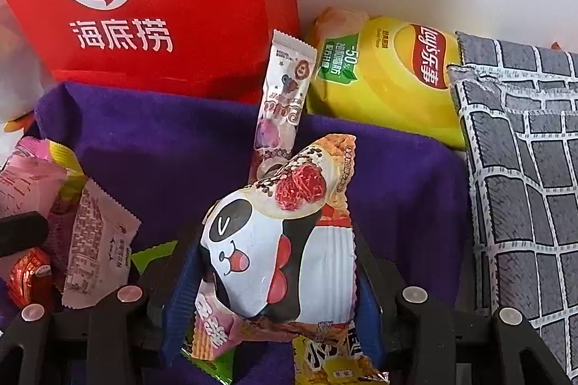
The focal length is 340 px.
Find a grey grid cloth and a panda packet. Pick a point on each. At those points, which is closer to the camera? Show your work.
Grey grid cloth: at (530, 144), depth ≈ 19.1 cm
Panda packet: at (279, 244), depth ≈ 9.0 cm
Depths: 9.0 < 19.1
Closer: panda packet
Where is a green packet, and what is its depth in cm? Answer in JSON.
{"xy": [221, 367], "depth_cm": 14.5}
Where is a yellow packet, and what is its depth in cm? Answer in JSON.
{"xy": [330, 374], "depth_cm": 12.4}
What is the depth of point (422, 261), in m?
0.165
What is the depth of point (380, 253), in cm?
18.8
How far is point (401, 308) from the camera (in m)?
0.070
